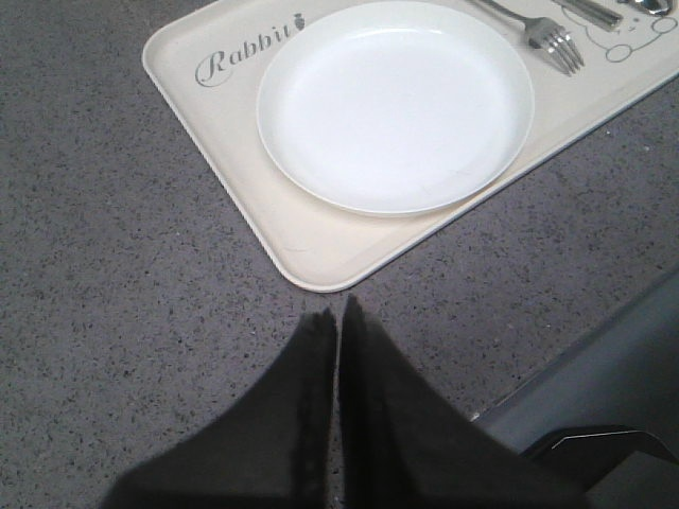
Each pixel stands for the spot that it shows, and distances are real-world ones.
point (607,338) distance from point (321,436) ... 10 in
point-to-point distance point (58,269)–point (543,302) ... 12 in
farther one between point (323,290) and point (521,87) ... point (521,87)
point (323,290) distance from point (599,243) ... 7 in
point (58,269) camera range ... 13 in
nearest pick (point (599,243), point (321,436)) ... point (321,436)
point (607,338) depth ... 11 in
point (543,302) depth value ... 12 in
